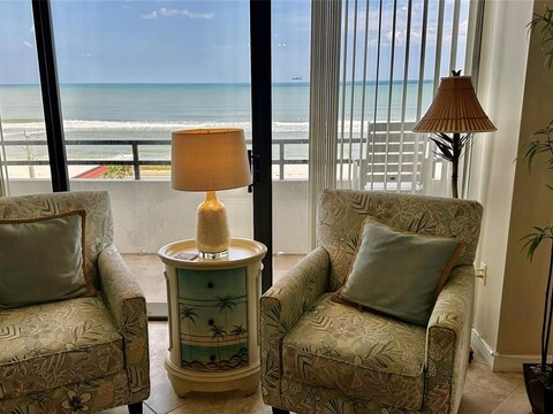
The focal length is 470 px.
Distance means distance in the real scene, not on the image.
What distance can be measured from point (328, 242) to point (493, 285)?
862mm

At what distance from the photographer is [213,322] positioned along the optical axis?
2.03 m

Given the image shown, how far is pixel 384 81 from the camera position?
250cm

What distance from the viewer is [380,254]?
6.37 feet

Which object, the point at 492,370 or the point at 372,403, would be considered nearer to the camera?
the point at 372,403

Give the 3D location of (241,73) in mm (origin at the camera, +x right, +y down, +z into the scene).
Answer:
(-197, -749, 2602)

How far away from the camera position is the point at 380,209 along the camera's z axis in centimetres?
216

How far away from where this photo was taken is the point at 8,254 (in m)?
1.95

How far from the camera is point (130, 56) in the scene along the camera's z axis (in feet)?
8.46

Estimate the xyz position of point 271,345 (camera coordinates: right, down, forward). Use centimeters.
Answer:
(-2, 52, 177)

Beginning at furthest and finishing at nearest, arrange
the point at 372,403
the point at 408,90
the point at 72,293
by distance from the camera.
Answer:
the point at 408,90, the point at 72,293, the point at 372,403

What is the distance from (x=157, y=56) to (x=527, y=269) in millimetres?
2186

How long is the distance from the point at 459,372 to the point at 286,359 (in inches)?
24.2

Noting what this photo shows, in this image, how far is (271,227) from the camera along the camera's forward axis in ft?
9.07

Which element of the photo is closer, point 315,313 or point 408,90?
point 315,313

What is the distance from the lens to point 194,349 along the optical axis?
207 centimetres

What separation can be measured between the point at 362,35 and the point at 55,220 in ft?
5.81

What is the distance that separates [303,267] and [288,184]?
79 centimetres

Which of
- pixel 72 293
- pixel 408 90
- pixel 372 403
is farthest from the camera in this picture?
pixel 408 90

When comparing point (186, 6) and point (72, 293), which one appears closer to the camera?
point (72, 293)

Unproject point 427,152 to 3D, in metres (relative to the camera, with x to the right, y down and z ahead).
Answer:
(0.83, -0.30, 2.59)

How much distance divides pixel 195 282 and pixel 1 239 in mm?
847

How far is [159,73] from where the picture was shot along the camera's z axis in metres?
2.61
